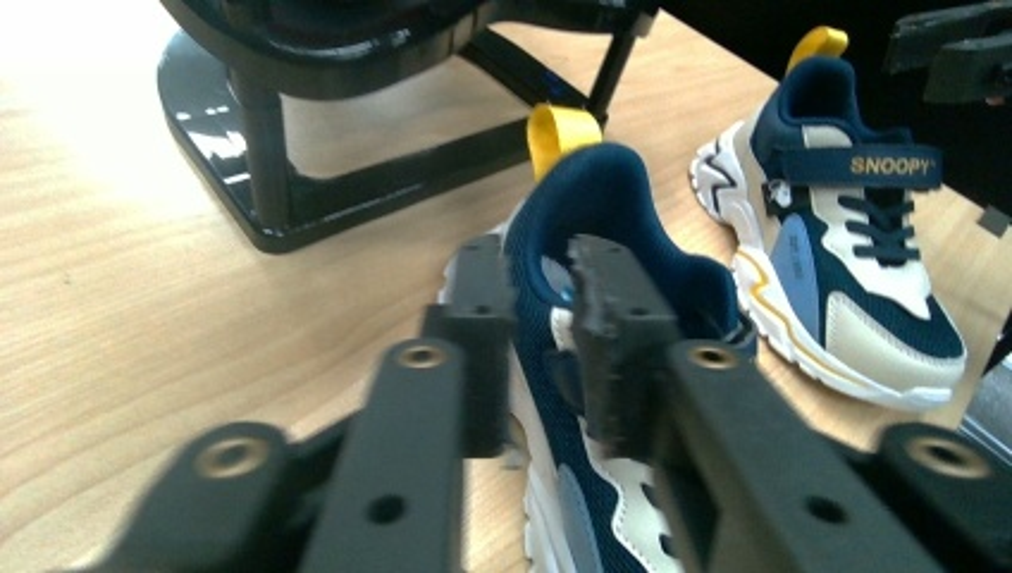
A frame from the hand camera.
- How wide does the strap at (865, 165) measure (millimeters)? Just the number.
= 19
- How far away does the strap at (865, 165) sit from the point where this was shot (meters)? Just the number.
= 0.261
